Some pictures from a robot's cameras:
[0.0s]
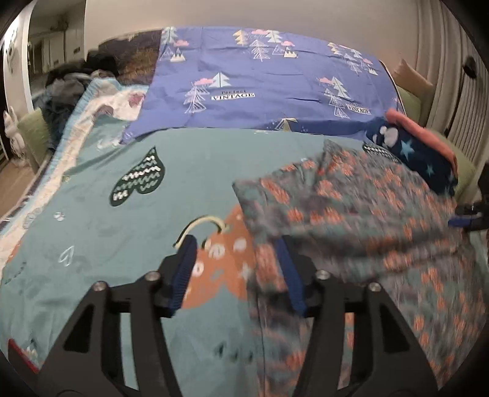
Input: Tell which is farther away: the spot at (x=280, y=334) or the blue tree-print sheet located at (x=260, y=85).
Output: The blue tree-print sheet located at (x=260, y=85)
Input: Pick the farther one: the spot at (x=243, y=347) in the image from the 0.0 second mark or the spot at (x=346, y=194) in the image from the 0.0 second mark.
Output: The spot at (x=346, y=194) in the image from the 0.0 second mark
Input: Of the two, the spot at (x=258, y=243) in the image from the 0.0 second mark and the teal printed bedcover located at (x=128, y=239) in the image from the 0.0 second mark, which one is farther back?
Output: The teal printed bedcover located at (x=128, y=239) in the image from the 0.0 second mark
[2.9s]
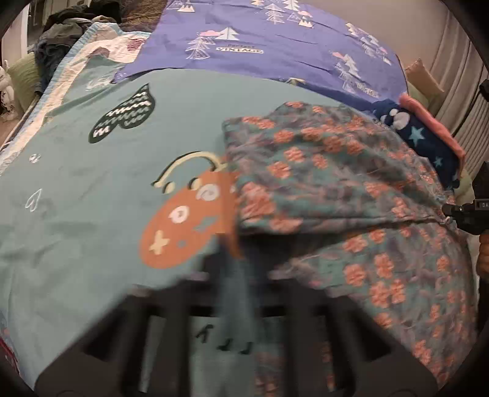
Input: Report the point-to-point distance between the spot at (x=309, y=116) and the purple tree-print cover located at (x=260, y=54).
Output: 50.6 cm
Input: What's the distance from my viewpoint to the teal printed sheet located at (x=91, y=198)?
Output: 18.3 cm
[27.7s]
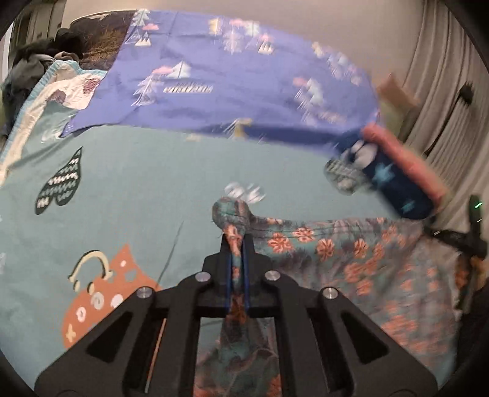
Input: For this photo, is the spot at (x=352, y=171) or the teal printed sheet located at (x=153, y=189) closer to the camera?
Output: The teal printed sheet located at (x=153, y=189)
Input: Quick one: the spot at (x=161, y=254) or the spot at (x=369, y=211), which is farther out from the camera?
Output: The spot at (x=369, y=211)
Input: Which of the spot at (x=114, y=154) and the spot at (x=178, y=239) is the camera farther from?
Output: The spot at (x=114, y=154)
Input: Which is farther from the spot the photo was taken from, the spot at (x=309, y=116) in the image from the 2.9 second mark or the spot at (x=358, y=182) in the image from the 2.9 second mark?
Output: The spot at (x=309, y=116) in the image from the 2.9 second mark
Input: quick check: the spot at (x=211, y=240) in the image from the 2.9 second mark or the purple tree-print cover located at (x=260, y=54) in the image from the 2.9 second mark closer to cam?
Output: The spot at (x=211, y=240) in the image from the 2.9 second mark
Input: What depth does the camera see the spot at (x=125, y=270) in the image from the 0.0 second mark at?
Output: 22.1 cm
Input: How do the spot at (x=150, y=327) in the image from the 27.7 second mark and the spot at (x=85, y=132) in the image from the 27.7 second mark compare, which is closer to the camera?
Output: The spot at (x=150, y=327) in the image from the 27.7 second mark
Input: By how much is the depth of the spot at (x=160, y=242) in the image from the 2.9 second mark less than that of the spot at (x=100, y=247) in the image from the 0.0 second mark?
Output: 11.8 cm
